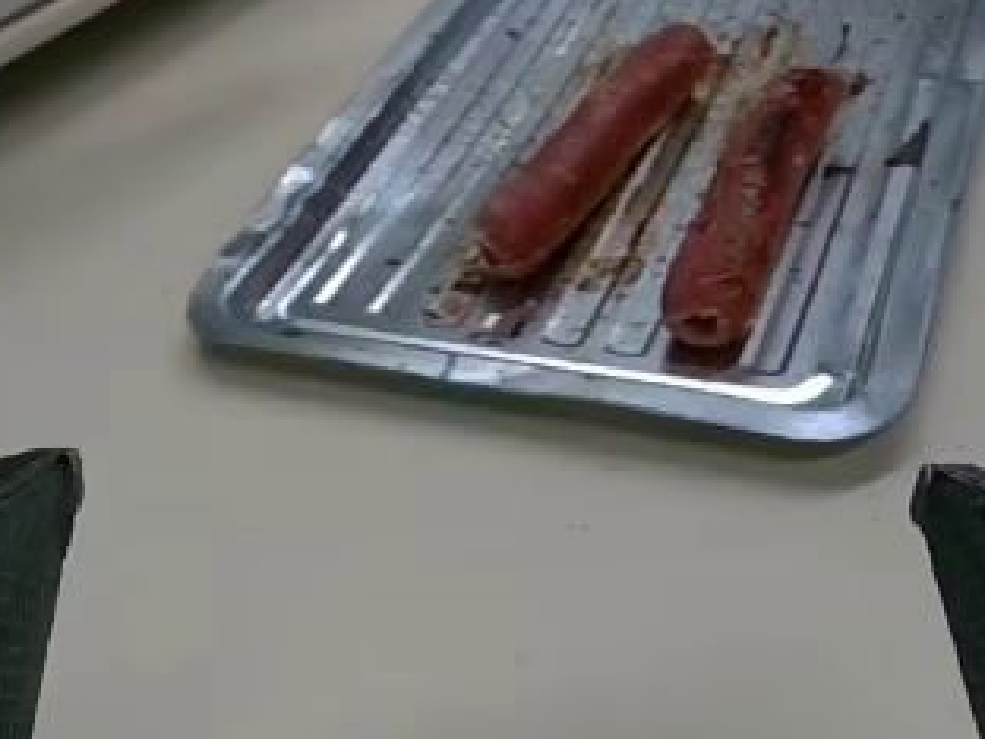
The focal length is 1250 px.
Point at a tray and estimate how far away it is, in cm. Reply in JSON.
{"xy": [891, 228], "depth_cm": 24.1}
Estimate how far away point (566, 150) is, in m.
0.260
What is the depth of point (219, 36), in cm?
38.1
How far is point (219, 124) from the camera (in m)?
0.333
